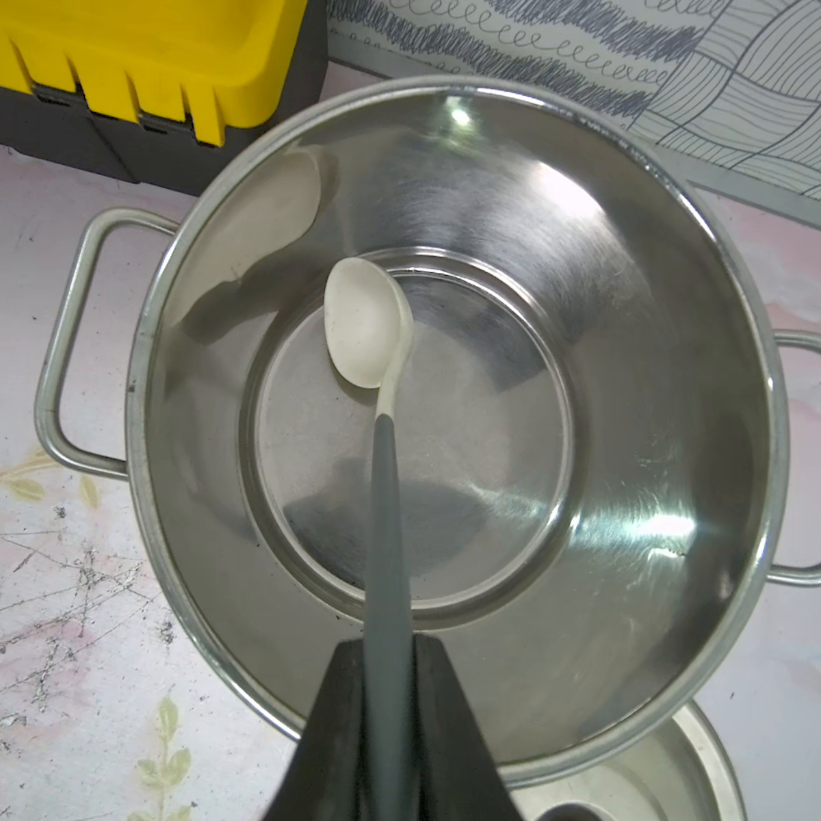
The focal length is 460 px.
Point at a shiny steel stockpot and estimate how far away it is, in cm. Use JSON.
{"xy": [622, 284], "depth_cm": 25.6}
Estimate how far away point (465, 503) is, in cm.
34.2
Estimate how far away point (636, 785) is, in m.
0.313
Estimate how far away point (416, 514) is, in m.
0.339
